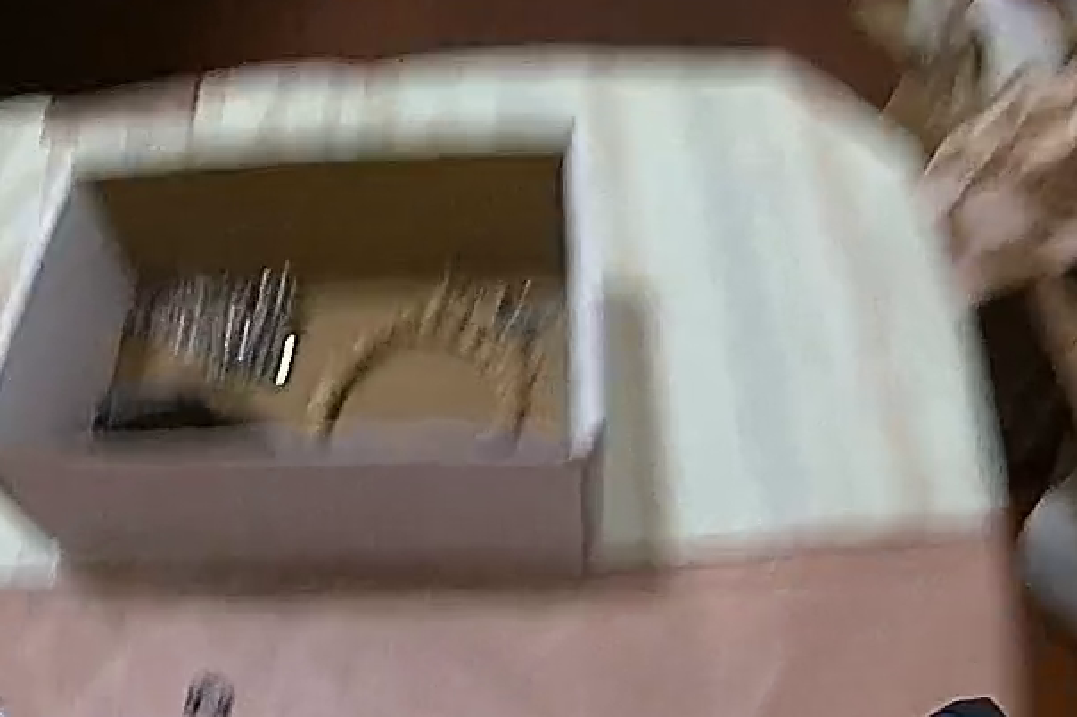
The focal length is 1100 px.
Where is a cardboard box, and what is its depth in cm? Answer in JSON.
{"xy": [412, 480], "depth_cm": 29.5}
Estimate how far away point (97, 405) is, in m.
0.38
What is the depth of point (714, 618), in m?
0.32
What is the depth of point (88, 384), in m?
0.38
